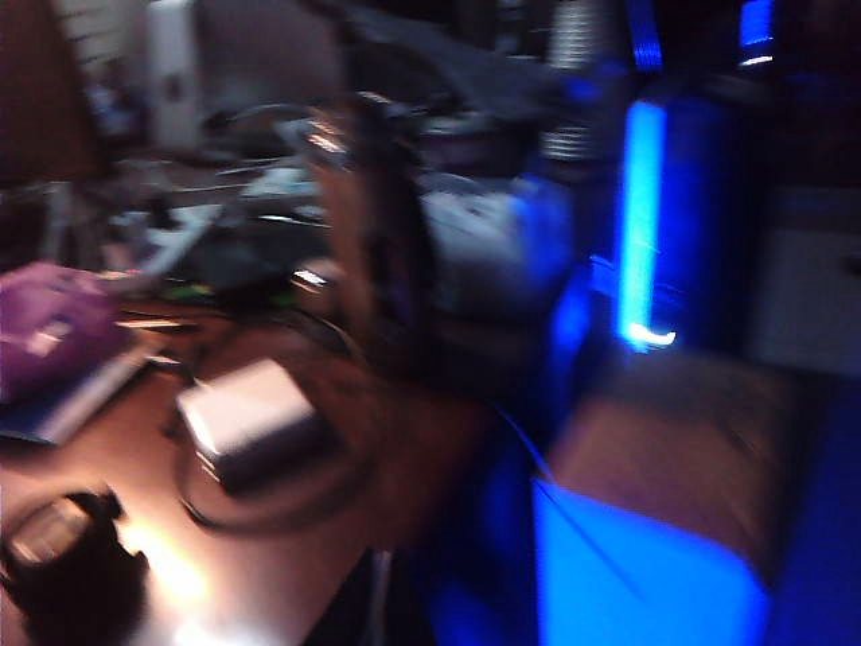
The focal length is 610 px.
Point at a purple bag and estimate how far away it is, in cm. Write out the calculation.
Pixel: (61, 330)
Edge pixels: (23, 268), (67, 376)
Apparent size = √((67 - 23)² + (376 - 268)²) = 117 px
True size ≈ 11.0 cm
Distance from the camera = focal length · true size / apparent size = 610 · 11.0 / 117 = 57.4 cm
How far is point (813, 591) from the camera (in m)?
1.160
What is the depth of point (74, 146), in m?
0.645
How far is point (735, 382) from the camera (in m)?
0.414
